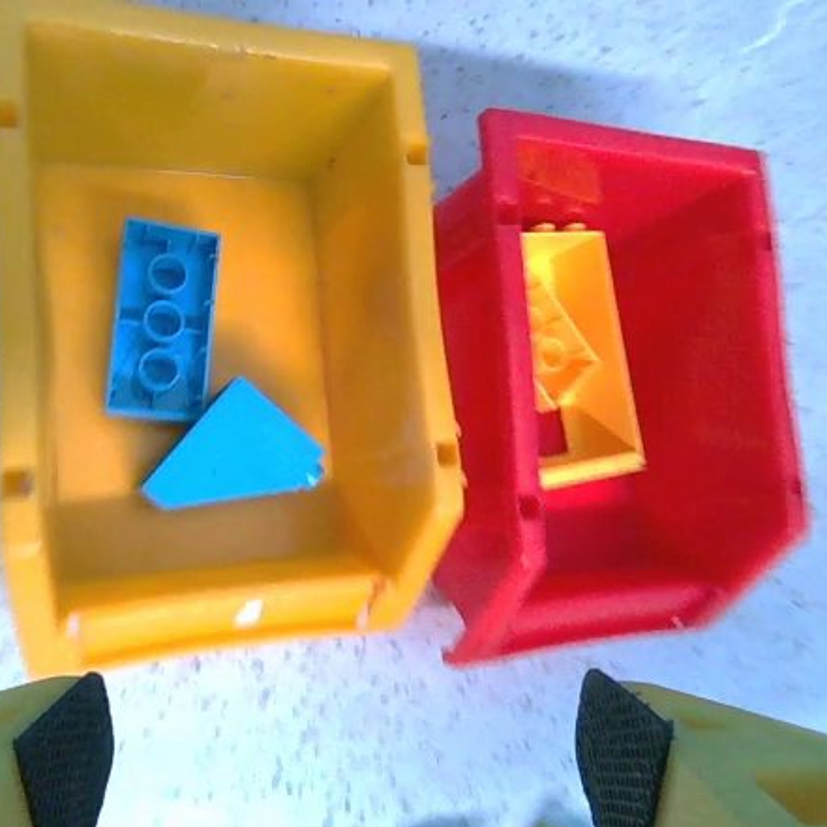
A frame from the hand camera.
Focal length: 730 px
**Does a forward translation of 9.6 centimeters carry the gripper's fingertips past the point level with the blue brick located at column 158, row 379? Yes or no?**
no

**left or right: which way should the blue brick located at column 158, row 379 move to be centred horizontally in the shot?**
right

